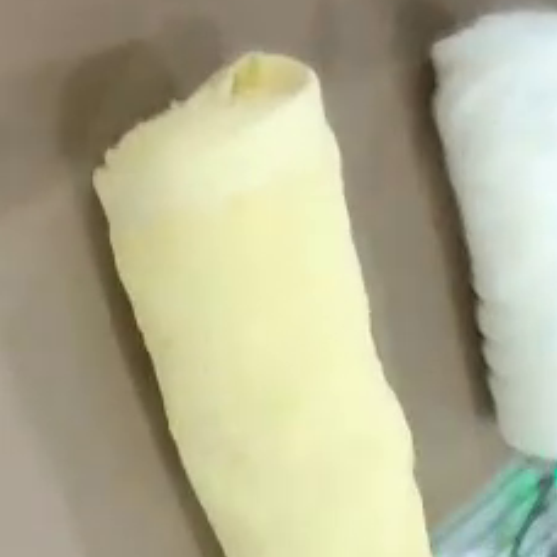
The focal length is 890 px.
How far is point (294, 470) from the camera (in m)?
0.29
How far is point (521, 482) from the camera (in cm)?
75.1
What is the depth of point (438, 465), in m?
0.44
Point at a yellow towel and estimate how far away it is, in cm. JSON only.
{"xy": [221, 191], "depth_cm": 25.5}
